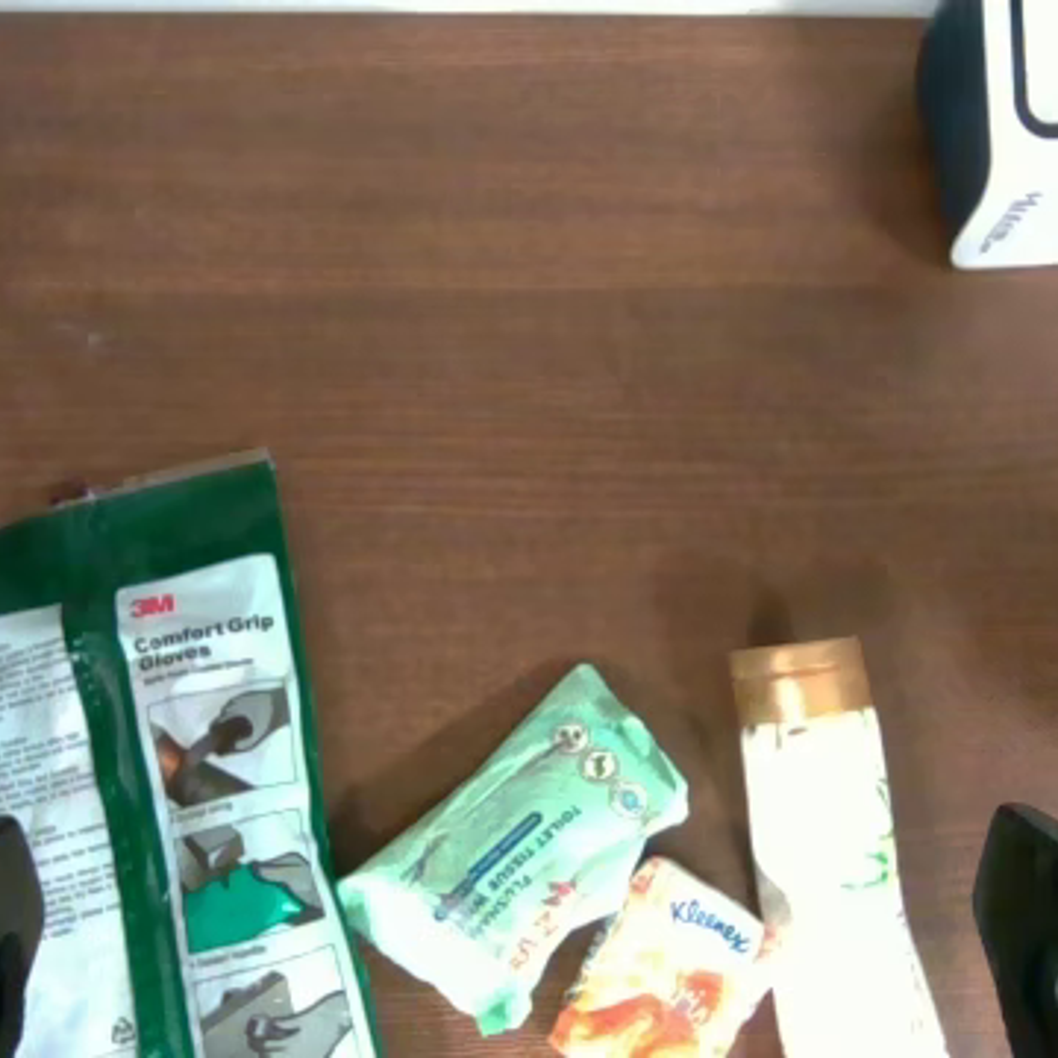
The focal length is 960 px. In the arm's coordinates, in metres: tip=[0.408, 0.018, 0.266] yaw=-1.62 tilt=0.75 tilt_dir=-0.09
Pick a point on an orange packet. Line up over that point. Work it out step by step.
Orange packet: at (671, 985)
Going straight down, the gripper lands at: (478, 830)
Error right in the image ≈ 0.068 m
Error up in the image ≈ -0.051 m
Image right, in the arm's axes = (cos(yaw), sin(yaw)) = (cos(-1.62), sin(-1.62)) = (-0.049, -0.999)
Image up, in the arm's axes = (-sin(yaw), cos(yaw)) = (0.999, -0.049)
Move = error right · image right + error up · image up = 0.068 · (-0.049, -0.999) + (-0.051) · (0.999, -0.049) = (-0.054, -0.065) m
New position = tip + move = (0.408, 0.018) + (-0.054, -0.065) = (0.354, -0.047) m
Distance to move = √((-0.054)² + (-0.065)²) = 0.085 m
Lined up before moving (within 0.02 m)? 0.085 ≥ 0.02, so no
